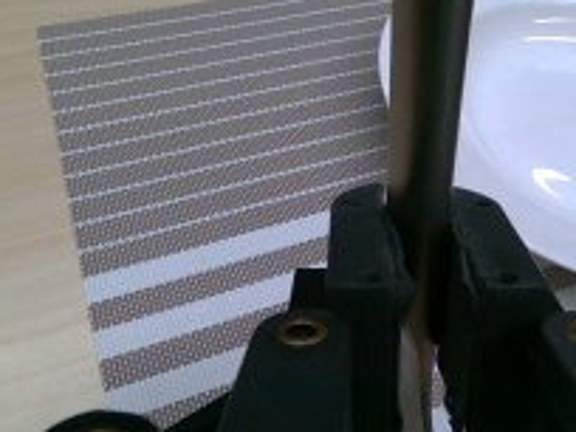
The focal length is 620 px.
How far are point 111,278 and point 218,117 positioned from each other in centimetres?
9.1

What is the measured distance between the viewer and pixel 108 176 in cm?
26.4

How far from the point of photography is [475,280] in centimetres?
7.8

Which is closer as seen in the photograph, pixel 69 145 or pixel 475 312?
pixel 475 312

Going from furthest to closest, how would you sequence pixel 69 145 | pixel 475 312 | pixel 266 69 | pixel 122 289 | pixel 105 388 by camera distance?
pixel 266 69, pixel 69 145, pixel 122 289, pixel 105 388, pixel 475 312

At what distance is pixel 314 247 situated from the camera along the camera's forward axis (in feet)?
0.806

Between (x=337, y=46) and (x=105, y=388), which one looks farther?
(x=337, y=46)

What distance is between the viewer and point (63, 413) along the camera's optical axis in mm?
207

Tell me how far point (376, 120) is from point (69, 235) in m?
0.143

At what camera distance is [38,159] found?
268 millimetres

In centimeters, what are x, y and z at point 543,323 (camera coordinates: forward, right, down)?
(7.1, 3.1, 1.3)

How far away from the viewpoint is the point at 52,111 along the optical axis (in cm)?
28.5

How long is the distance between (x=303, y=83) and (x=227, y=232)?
9.4cm

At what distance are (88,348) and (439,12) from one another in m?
0.187

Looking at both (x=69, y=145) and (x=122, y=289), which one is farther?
(x=69, y=145)

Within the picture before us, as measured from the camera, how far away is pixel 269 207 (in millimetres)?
257

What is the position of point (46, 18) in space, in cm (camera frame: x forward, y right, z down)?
(32.3, -12.0, -10.0)

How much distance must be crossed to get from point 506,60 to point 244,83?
13.3 cm

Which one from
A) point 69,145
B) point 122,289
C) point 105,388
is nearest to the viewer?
point 105,388

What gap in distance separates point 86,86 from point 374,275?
0.249m

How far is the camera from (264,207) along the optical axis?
0.841 feet

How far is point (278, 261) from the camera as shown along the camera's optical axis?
241 mm

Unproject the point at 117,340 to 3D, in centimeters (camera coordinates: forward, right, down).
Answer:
(22.1, -5.8, 4.3)
